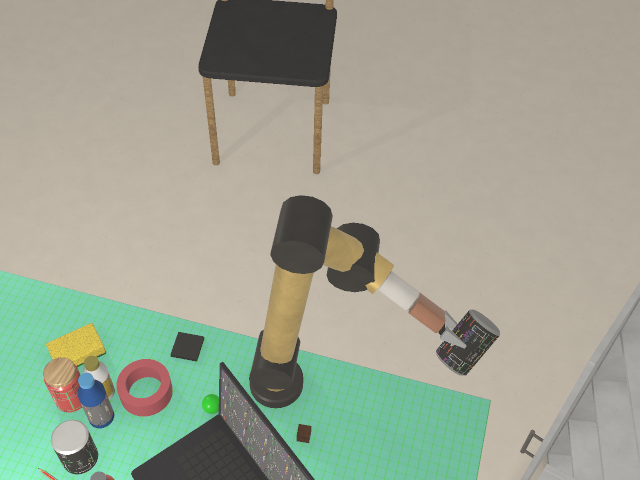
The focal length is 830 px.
Relative to the camera, is the surface at (291, 278) farther off than the bottle at (95, 401)? Answer: No
Answer this for the image: the surface at (291, 225) closer to the camera than the sponge at (77, 345)? Answer: Yes
Can you tell how far the ball at (210, 404) is from the camera, in feet? Answer: Its depth is about 5.8 ft.
Report the depth value at the surface at (238, 7). I need it in feet. Answer: Maybe 9.7 ft.
What's the z-distance of the surface at (542, 108) from the camera, in feet? Answer: It's 11.0 ft away.
How far from the camera would you say the surface at (107, 285) is, in feet? Answer: 9.1 ft.
Does the gap between the lens and the surface at (404, 10) exceed 20 ft? Answer: No
How far does the surface at (72, 430) lie from the point of view of this shot, in feet? Answer: Its depth is about 5.4 ft.
